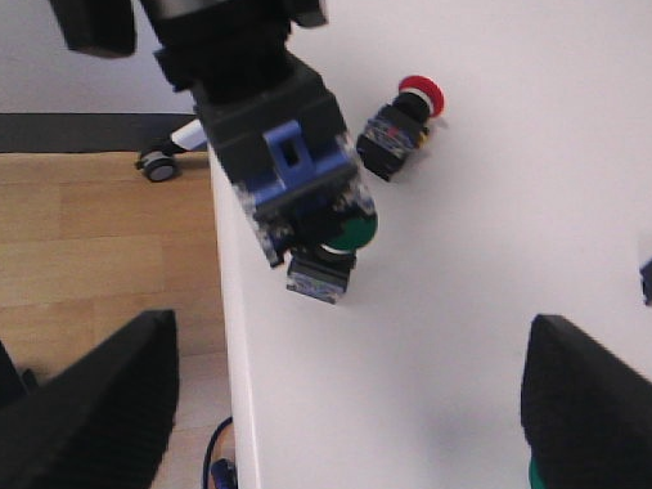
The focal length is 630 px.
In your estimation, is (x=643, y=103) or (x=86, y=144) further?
(x=86, y=144)

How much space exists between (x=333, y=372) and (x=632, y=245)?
0.26 m

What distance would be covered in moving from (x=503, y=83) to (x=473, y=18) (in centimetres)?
7.6

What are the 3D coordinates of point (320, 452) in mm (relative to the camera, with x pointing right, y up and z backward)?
(-3, -113, -355)

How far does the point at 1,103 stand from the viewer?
1059mm

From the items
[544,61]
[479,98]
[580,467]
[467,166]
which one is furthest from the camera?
[544,61]

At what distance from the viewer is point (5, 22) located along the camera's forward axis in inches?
35.83

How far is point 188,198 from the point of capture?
4.100 ft

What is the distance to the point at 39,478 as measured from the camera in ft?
0.23

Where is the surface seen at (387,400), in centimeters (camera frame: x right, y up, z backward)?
(3.6, -9.1, -37.8)

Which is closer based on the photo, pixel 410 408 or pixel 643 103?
pixel 410 408

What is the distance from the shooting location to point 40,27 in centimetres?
93.2

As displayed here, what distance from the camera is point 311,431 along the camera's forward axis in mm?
359

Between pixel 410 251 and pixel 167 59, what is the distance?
31.1cm

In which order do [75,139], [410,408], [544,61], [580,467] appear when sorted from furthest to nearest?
[75,139] > [544,61] > [410,408] > [580,467]

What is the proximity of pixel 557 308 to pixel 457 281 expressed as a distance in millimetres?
75

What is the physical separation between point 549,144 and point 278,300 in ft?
0.89

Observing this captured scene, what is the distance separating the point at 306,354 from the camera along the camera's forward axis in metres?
0.38

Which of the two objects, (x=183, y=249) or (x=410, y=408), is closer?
(x=410, y=408)

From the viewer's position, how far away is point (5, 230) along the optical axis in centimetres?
114.4

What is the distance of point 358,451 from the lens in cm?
36.0

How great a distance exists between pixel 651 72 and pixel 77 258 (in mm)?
953

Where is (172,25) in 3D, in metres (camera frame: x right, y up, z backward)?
(-0.032, 0.046, -0.132)
